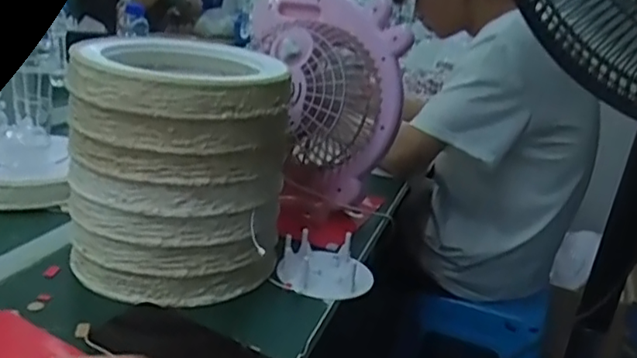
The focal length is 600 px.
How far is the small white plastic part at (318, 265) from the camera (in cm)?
65.9
